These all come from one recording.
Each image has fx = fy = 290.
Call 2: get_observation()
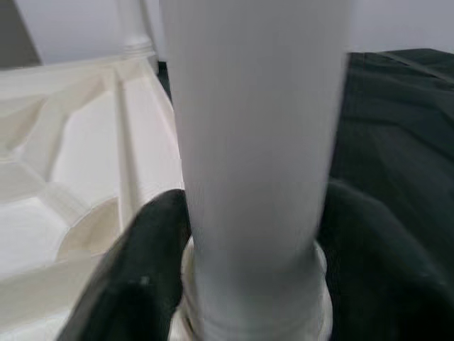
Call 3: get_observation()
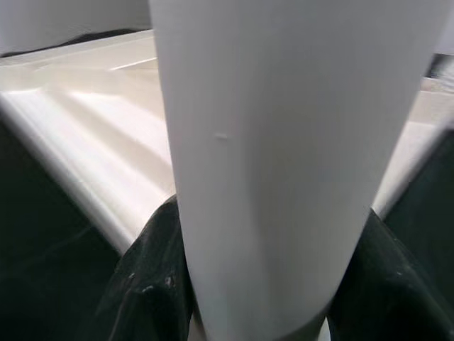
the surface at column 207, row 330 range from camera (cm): 6.5
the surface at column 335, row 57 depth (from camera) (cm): 4.7
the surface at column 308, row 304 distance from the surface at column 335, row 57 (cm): 4.7
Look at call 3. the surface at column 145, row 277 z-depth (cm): 5.6
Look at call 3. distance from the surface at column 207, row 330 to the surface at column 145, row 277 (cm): 2.1
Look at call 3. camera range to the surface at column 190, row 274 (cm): 6.4
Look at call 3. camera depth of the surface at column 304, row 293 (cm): 5.7
